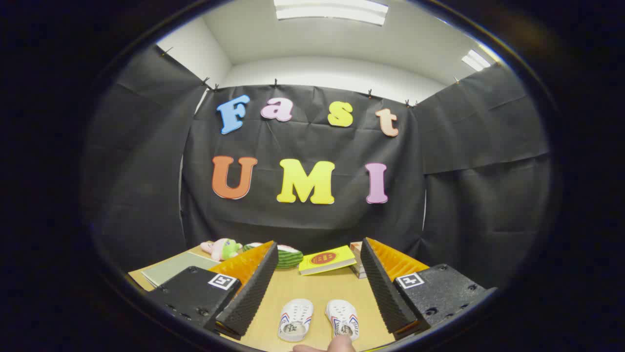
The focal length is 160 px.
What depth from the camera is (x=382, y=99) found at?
1037mm

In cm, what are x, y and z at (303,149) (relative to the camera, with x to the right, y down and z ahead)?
(-8.4, -20.3, 96.3)

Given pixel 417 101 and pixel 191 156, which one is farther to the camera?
pixel 417 101

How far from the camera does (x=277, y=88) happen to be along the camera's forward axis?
100.3cm

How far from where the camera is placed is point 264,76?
3.380 ft

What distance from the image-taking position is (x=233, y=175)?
2.911ft

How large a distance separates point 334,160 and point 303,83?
0.765 metres

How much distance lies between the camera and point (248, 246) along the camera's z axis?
2.050ft

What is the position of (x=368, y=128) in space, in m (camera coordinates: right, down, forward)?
(0.359, -0.397, 1.009)

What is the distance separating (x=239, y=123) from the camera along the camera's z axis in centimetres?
93.4

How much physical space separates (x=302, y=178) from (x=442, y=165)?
925 mm

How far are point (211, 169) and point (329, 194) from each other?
2.642 feet

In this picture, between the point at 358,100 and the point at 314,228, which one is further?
the point at 358,100

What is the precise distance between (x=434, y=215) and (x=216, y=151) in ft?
5.149

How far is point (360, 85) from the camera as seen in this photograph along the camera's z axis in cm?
106.0

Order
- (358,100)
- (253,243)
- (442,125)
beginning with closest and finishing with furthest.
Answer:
(253,243) → (442,125) → (358,100)

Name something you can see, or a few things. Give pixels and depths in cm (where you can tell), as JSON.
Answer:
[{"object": "yellow book", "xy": [326, 259], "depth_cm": 63.8}, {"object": "grey-green mat", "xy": [176, 268]}, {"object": "watermelon-slice toy", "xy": [288, 257], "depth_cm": 62.7}]

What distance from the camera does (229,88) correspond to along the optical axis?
0.954m
